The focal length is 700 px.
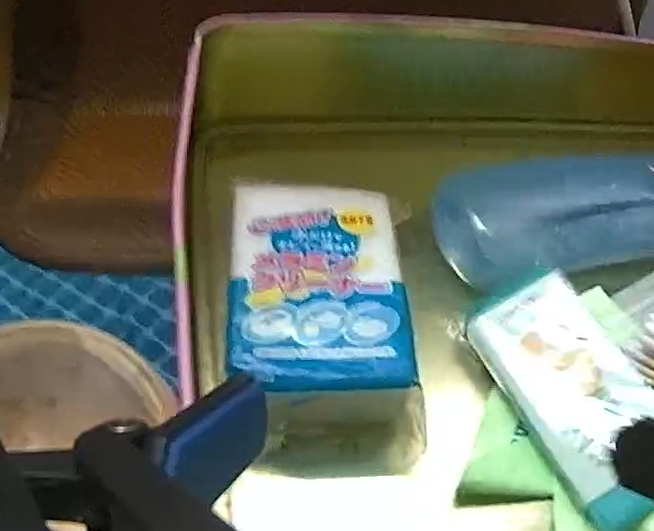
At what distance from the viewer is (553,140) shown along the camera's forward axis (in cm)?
36.2

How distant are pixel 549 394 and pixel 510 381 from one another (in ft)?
0.049

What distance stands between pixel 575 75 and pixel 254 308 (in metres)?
0.222

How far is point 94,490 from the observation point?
8.7 cm

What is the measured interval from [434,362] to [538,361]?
0.127ft

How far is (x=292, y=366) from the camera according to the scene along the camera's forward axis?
210mm

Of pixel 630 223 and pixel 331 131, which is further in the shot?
pixel 331 131

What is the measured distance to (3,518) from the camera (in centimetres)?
7.5

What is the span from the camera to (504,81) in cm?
33.8

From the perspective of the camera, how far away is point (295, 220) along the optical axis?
253 mm

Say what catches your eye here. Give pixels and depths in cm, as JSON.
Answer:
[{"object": "white-and-blue sponge pack", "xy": [321, 290], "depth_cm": 23.1}, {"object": "gold metal tin", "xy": [461, 65], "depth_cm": 32.9}, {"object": "blue plastic case", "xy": [574, 215], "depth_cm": 27.7}, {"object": "teal tissue packet", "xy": [555, 383], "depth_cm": 22.5}, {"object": "wooden bowl", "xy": [21, 402], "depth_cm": 17.3}, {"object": "green cloth", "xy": [517, 458], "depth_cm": 22.0}]

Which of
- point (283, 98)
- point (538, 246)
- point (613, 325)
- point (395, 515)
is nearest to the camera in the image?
point (395, 515)

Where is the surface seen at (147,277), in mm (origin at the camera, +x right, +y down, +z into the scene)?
(-74, 5, 281)

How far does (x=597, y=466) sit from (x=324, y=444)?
0.087 metres

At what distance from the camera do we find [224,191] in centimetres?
31.2

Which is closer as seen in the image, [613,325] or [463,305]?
[613,325]

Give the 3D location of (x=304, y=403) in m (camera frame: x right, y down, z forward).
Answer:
(-0.008, 0.042, 0.211)

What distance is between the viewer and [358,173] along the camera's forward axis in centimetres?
33.0
